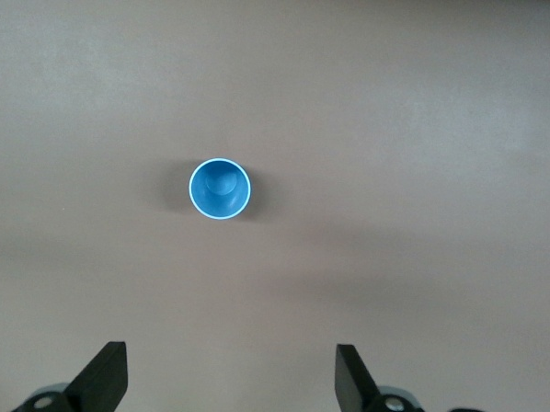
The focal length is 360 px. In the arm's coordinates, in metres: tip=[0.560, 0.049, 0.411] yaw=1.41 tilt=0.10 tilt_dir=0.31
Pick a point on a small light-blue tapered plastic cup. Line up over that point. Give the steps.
Small light-blue tapered plastic cup: at (220, 188)
Where the gripper would land: (236, 206)
Offset right in the image: about -0.025 m
Offset up in the image: about 0.029 m
Image right, in the arm's axes = (cos(yaw), sin(yaw)) = (cos(1.41), sin(1.41)) = (0.160, 0.987)
Image up, in the arm's axes = (-sin(yaw), cos(yaw)) = (-0.987, 0.160)
Move = offset right * image right + offset up * image up = -0.025 * (0.160, 0.987) + 0.029 * (-0.987, 0.160) = (-0.033, -0.020) m
Target = tip + move = (0.560, 0.049) + (-0.033, -0.020) = (0.527, 0.029) m
Distance to move = sqrt((-0.033)^2 + (-0.020)^2) = 0.039 m
Lined up to begin with (within 0.02 m)? 0.039 >= 0.02, so no
